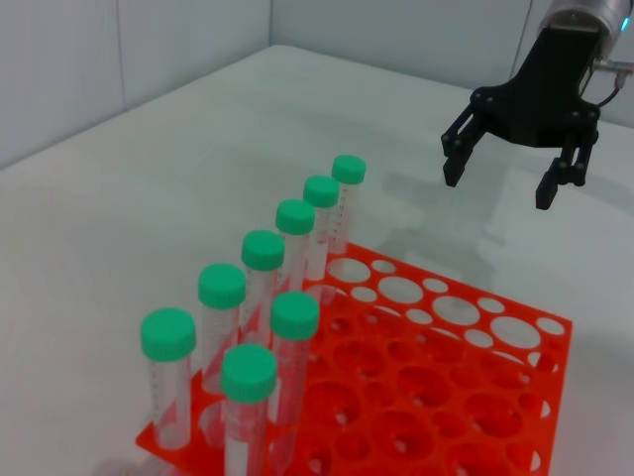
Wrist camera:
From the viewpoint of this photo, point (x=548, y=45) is 48.3 cm away.
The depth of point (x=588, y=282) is 51.9 cm.
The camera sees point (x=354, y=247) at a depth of 42.0 cm.
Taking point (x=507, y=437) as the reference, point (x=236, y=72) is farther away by 55.6 cm.
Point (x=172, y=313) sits 24.3 cm from the camera.
